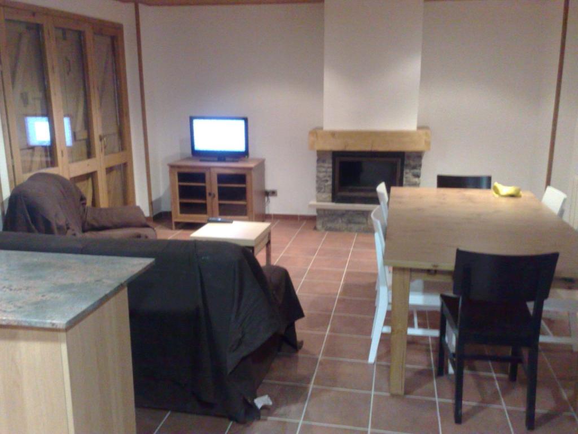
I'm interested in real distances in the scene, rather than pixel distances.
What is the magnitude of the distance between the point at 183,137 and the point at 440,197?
11.5 ft

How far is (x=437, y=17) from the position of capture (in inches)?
215

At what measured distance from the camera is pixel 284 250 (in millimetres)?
5148

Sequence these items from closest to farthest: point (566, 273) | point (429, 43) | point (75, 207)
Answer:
point (566, 273) < point (75, 207) < point (429, 43)

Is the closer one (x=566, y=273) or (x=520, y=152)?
(x=566, y=273)

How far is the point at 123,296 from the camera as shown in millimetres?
1766

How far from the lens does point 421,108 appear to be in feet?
18.8

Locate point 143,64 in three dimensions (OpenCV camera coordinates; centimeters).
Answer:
(-162, -169, 589)

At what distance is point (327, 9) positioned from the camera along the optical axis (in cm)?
527

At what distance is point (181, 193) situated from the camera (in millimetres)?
6031

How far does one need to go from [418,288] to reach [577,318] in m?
0.92

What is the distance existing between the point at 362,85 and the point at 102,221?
9.37ft

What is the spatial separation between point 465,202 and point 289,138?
2824mm

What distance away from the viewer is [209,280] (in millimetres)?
2361

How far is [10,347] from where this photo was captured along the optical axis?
4.99 ft

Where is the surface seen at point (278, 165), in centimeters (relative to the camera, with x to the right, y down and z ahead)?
(-12, -60, 620)

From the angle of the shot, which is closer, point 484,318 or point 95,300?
point 95,300

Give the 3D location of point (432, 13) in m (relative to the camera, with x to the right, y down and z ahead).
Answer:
(1.48, -2.09, 5.47)

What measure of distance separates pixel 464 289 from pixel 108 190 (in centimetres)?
423

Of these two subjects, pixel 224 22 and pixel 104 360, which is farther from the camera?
pixel 224 22

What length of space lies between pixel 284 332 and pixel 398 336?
2.33 feet

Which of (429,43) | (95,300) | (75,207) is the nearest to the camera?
(95,300)

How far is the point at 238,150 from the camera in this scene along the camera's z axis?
19.4 feet
